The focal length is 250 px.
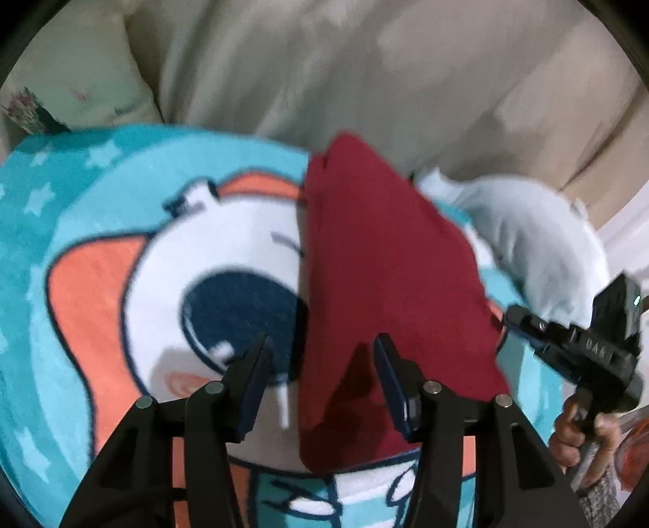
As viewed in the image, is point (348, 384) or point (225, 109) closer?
point (348, 384)

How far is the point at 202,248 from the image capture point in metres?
0.19

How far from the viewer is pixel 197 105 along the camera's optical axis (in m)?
0.26

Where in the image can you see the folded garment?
(385, 276)

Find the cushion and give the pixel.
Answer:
(81,81)

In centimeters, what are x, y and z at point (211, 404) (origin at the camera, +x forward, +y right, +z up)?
(6.4, -3.5, -4.1)

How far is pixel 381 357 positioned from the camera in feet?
0.33

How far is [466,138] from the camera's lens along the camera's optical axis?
284 millimetres

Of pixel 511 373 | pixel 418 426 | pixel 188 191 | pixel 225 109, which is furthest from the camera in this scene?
pixel 225 109

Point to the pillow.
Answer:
(540, 244)

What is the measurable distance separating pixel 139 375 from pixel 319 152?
1.154ft

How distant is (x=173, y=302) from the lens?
162 millimetres

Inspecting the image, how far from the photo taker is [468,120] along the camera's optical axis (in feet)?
0.81

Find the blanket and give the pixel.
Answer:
[102, 171]

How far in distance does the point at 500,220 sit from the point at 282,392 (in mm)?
371

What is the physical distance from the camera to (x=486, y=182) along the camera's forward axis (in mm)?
326

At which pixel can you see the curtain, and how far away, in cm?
(365, 69), 21.5 cm

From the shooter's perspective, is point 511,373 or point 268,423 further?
point 511,373

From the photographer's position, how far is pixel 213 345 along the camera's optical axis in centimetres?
15.9

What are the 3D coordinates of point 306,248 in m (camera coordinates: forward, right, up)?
(0.221, -0.016, 0.022)

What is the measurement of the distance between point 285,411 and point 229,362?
5.2cm

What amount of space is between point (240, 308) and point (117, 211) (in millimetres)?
158
